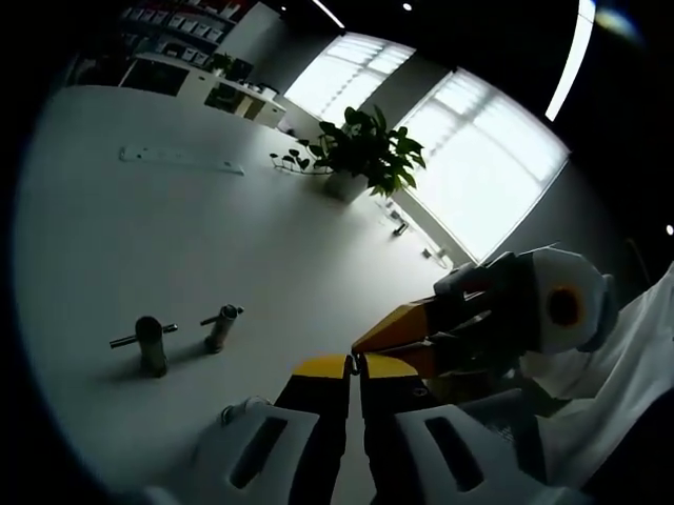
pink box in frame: False
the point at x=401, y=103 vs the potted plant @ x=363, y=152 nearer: The potted plant @ x=363, y=152
